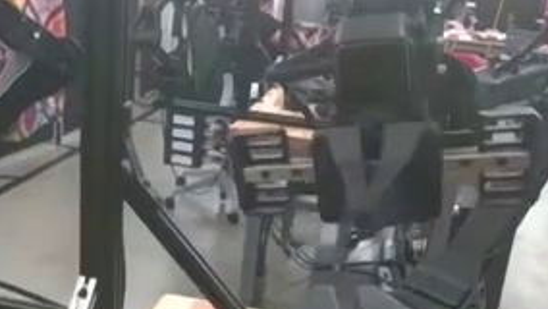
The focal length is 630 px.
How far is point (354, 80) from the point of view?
0.392 meters

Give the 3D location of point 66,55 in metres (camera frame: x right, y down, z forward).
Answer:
(-0.224, -0.106, 0.689)

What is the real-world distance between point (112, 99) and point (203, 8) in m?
1.874

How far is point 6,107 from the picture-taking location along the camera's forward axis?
673 mm

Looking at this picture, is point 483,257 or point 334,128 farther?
point 483,257

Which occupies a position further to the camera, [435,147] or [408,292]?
[408,292]

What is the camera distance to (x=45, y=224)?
3204 millimetres

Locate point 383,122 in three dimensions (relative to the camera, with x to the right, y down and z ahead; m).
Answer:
(0.066, -0.019, 0.383)

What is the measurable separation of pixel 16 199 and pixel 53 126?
1324 millimetres

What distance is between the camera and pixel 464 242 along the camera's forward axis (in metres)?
0.594

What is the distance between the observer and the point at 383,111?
39.3 centimetres

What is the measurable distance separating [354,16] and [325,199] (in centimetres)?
12.5

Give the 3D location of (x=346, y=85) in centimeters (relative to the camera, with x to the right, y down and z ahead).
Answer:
(4.4, -4.2, 39.3)

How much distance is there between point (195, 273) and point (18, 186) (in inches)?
134.89

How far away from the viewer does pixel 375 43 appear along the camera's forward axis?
0.384 metres

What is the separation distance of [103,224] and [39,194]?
10.592 feet

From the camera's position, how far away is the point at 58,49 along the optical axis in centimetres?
68.7

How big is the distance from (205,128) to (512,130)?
70.43 inches

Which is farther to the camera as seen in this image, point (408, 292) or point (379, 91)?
point (408, 292)

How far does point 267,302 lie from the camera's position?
2226mm

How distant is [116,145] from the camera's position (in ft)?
2.034
